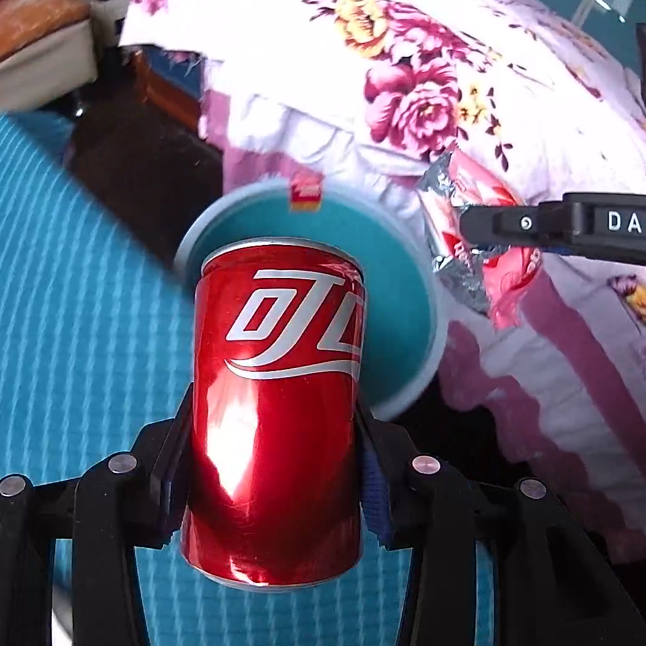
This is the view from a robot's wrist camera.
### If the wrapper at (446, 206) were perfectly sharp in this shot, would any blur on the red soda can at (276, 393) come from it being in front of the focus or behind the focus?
In front of the focus.

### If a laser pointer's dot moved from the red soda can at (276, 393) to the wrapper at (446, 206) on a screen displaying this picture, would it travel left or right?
Right.

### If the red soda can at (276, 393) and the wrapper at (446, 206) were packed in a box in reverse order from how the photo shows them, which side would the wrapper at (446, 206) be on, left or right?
Left.

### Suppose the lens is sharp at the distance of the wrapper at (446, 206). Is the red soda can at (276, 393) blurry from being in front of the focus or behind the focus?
In front of the focus.

